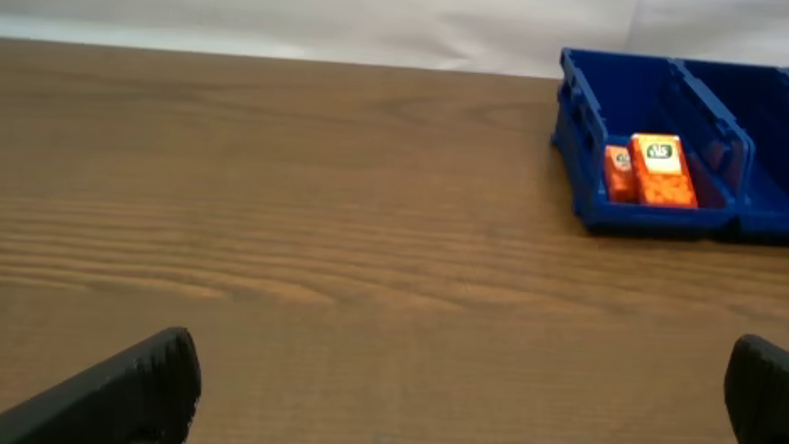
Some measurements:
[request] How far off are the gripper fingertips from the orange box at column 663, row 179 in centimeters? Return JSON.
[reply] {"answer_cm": 32}
